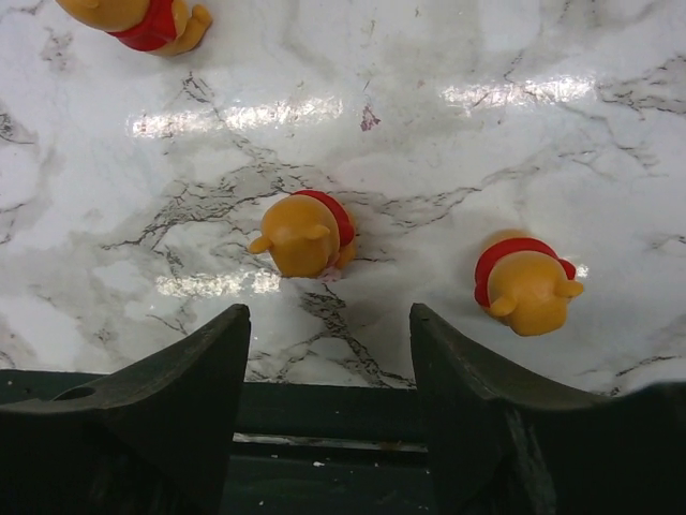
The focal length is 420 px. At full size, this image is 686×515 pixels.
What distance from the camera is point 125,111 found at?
0.169 m

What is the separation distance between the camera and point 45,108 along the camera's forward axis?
0.174 m

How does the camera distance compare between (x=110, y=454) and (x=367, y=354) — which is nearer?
(x=110, y=454)

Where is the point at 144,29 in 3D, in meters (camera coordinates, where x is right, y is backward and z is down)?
(-0.066, -0.136, -0.075)

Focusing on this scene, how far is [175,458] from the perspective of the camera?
0.084 meters

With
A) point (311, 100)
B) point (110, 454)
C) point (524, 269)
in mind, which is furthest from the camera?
point (311, 100)

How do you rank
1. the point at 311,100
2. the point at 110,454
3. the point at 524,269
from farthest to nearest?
the point at 311,100 > the point at 524,269 > the point at 110,454

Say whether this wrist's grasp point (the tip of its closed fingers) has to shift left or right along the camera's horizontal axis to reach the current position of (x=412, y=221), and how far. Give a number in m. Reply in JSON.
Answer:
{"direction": "right", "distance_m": 0.031}

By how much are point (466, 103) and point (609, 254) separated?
0.250ft

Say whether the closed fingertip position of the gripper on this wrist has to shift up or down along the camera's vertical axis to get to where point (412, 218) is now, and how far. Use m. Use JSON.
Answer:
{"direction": "up", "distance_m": 0.035}

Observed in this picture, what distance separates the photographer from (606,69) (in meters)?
0.142

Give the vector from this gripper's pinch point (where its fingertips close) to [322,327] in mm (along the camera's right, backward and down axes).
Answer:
(-4, -26, 9)

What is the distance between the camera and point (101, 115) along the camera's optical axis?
0.561 ft

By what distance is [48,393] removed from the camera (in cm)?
20.3

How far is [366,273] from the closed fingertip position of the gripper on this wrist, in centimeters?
2.8

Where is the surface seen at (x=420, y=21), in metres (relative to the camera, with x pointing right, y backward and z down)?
(0.026, -0.147, -0.084)

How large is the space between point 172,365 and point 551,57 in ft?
0.499

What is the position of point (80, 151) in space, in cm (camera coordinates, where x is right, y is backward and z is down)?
(-11.2, -17.5, -4.5)

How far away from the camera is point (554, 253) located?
0.135 metres

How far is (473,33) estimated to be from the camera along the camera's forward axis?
0.146 meters

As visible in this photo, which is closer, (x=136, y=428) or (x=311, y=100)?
(x=136, y=428)

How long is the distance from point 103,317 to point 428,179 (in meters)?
0.155

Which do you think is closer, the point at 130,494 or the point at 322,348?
the point at 130,494

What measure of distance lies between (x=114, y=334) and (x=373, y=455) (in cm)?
12.9

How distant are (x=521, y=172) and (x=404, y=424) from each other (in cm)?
11.2

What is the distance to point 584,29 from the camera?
0.461 feet

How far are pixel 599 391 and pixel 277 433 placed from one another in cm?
13.6
